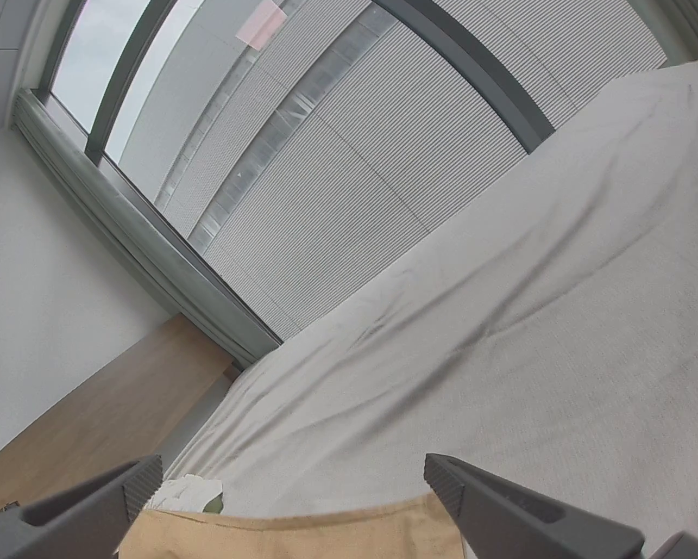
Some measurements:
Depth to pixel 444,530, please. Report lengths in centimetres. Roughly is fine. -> Maybe 15 centimetres.
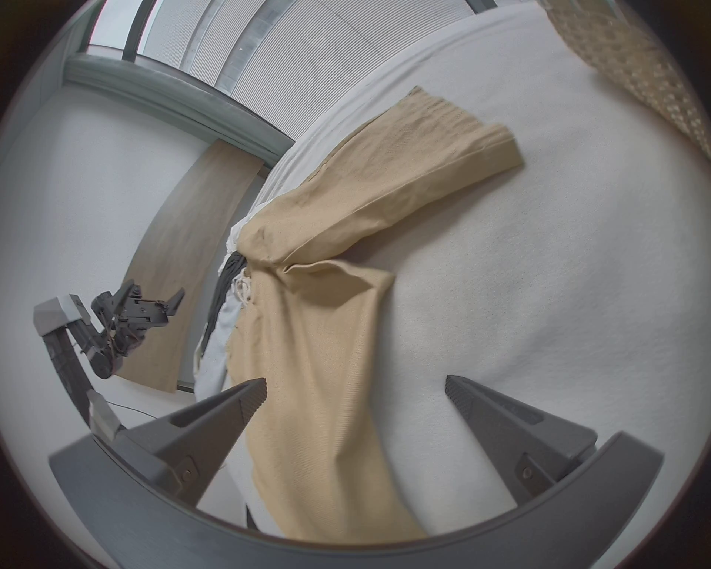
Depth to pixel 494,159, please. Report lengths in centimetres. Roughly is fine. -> Maybe 8 centimetres.
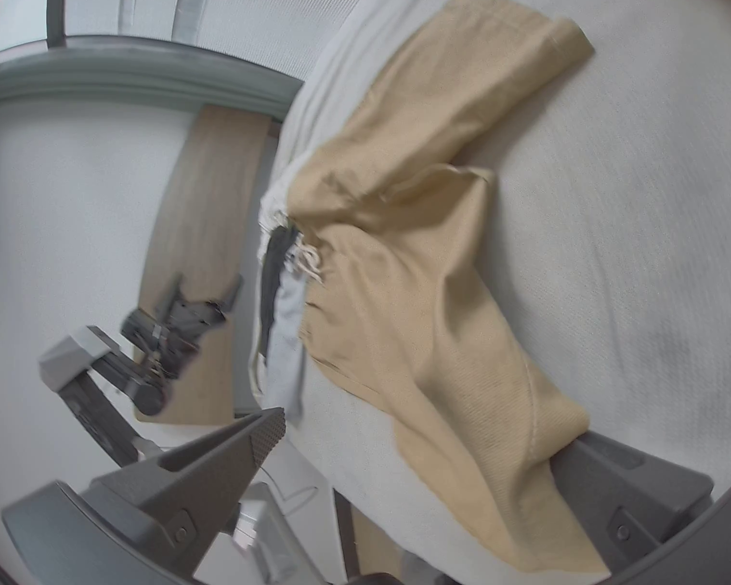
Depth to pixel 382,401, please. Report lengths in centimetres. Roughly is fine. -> Maybe 23 centimetres.
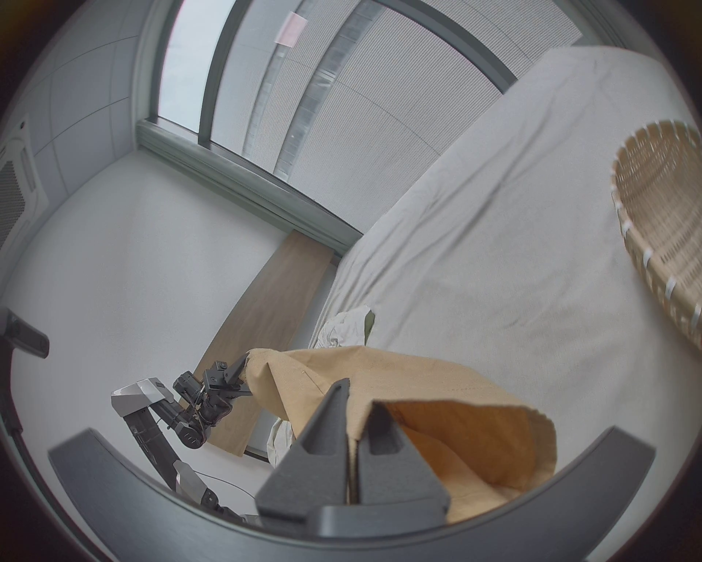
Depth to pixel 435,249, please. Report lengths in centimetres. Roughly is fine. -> Maybe 48 centimetres.
